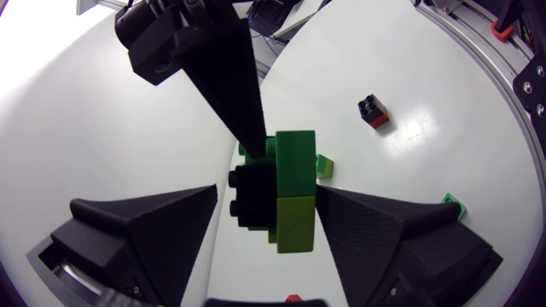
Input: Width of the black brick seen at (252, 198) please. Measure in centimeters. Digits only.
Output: 1.9
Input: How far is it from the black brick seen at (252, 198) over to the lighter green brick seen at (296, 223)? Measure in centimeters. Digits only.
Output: 2.5
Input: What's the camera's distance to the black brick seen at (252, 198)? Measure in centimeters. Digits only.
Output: 9.0
